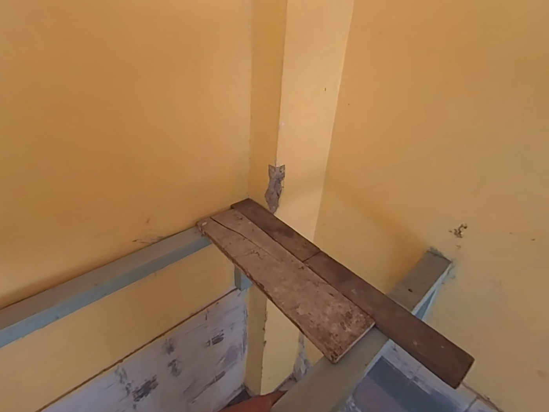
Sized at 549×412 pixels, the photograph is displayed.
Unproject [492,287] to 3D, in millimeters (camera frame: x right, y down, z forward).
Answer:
(515, 191, 667)

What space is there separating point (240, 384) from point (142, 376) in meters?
0.689

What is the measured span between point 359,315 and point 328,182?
0.474m

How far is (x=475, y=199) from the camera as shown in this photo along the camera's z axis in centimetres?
65.6

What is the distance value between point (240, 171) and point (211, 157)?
0.095 metres

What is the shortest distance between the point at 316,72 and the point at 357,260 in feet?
1.857

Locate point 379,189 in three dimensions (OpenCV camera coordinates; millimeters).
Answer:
(306, -47, 823)

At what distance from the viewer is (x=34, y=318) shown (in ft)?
1.752

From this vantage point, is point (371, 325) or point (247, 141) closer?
point (371, 325)

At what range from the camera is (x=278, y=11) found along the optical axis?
606 mm

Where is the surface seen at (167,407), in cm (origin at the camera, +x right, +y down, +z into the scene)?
(-39.2, 73.4, 103.2)

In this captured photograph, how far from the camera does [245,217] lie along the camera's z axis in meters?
0.793

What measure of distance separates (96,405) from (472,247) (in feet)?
3.542

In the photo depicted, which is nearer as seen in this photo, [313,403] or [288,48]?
[313,403]

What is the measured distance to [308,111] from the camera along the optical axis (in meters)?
0.781

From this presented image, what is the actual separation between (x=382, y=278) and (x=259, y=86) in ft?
2.135

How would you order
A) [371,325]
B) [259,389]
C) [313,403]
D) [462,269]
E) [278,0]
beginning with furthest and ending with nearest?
[259,389] → [462,269] → [278,0] → [371,325] → [313,403]

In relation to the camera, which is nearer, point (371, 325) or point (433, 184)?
point (371, 325)

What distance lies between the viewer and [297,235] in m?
0.745

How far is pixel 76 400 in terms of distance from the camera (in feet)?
2.415

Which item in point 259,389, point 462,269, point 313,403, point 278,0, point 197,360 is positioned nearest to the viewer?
point 313,403

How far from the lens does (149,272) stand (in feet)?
2.120

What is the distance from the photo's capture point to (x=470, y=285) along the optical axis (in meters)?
0.702
